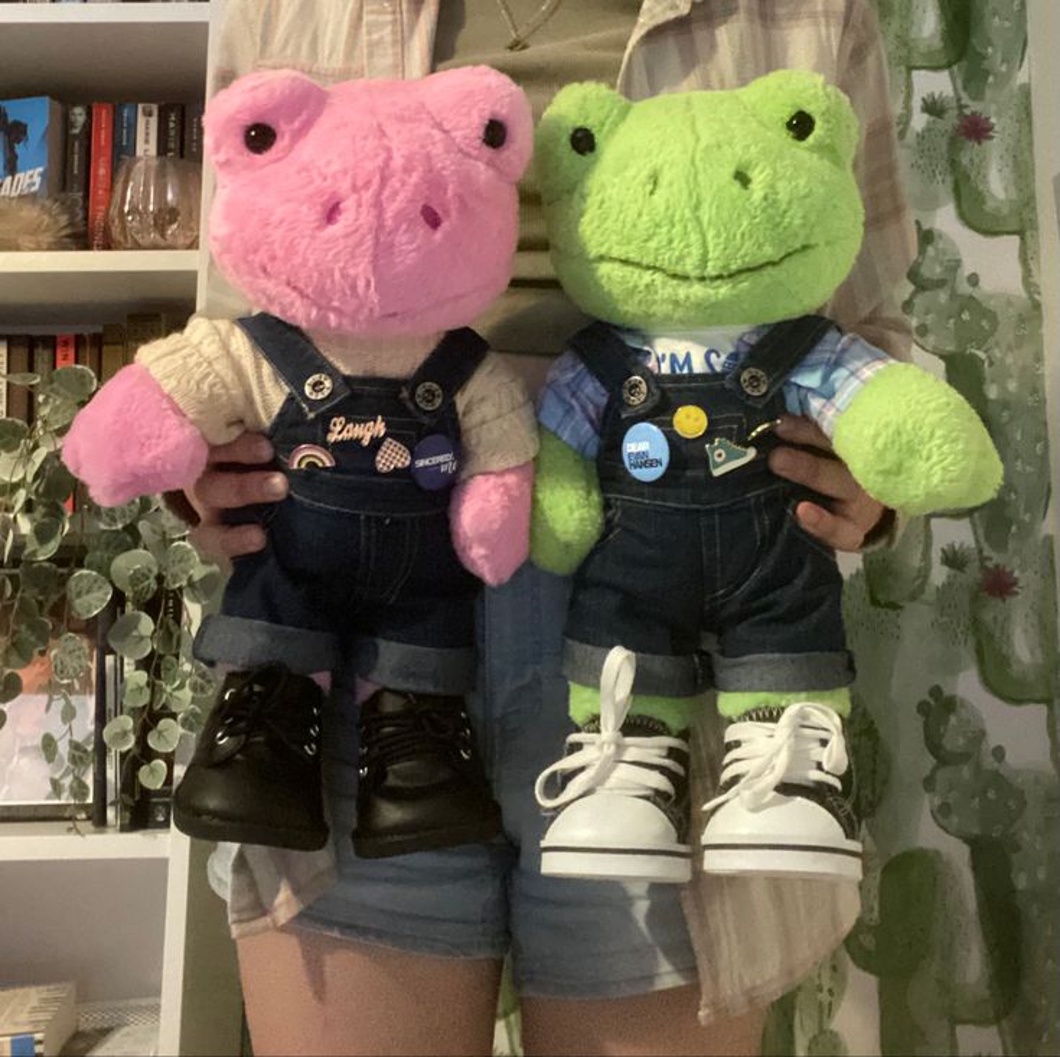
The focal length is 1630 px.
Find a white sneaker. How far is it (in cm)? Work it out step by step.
Position in the image: (617, 793)
Edge pixels: (617, 877), (620, 646)
Apparent size = √((620 - 617)² + (877 - 646)²) = 231 px
Real size ≈ 11.8 cm
Distance from the camera = focal length × real size / apparent size = 1630 × 11.8 / 231 = 83.3 cm
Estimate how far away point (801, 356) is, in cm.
85.2
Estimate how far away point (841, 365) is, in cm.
85.2
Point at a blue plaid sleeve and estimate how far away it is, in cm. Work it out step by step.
Position in the image: (573, 405)
Edge pixels: (564, 352), (584, 457)
Apparent size = √((584 - 564)² + (457 - 352)²) = 107 px
Real size ≈ 5.7 cm
Distance from the camera = focal length × real size / apparent size = 1630 × 5.7 / 107 = 86.8 cm
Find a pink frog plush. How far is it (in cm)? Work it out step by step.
Position in the image: (346, 443)
Edge pixels: (318, 847), (364, 85)
Apparent size = √((364 - 318)² + (847 - 85)²) = 763 px
Real size ≈ 39.6 cm
Distance from the camera = focal length × real size / apparent size = 1630 × 39.6 / 763 = 84.6 cm
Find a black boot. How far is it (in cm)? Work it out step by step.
Position in the image: (258, 764)
Edge pixels: (240, 842), (280, 665)
Apparent size = √((280 - 240)² + (842 - 665)²) = 181 px
Real size ≈ 9.4 cm
Distance from the camera = focal length × real size / apparent size = 1630 × 9.4 / 181 = 84.7 cm
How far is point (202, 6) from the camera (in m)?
1.184
